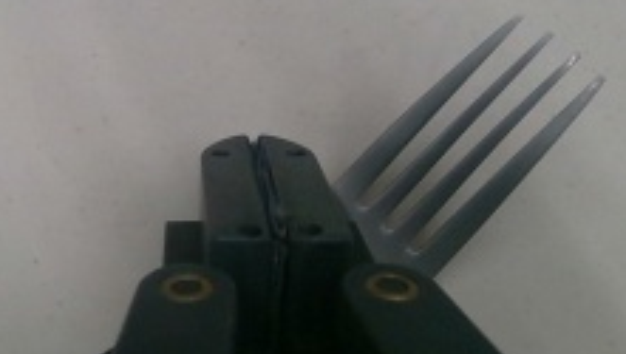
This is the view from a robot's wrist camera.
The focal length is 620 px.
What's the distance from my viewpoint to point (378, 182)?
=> 10.6 cm.
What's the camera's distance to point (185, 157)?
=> 11.4 cm.
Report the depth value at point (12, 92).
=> 10.9 cm.
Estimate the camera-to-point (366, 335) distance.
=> 6.5 cm.
